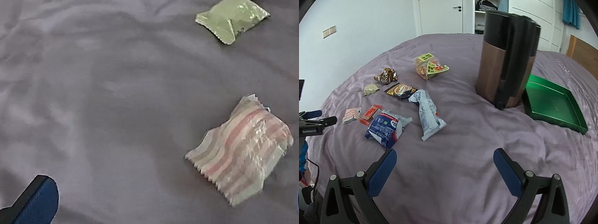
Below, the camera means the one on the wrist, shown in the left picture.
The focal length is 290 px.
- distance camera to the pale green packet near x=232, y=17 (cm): 20.5
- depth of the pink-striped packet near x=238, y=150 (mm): 151
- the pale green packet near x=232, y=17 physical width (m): 0.030
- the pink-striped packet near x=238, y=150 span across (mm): 54
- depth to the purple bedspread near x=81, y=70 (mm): 207
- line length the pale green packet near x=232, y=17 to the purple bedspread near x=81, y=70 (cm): 12.1
